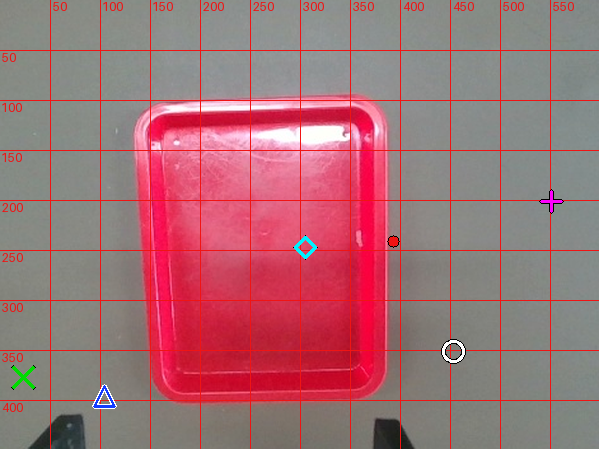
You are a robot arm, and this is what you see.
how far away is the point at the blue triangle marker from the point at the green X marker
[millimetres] 102 mm.
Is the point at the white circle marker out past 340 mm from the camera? Yes.
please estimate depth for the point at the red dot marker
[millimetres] 568 mm.
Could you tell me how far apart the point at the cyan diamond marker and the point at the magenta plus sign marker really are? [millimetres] 280 mm.
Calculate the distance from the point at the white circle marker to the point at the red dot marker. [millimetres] 152 mm.
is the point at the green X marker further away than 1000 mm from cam No.
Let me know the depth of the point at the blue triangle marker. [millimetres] 573 mm.
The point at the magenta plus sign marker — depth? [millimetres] 571 mm.
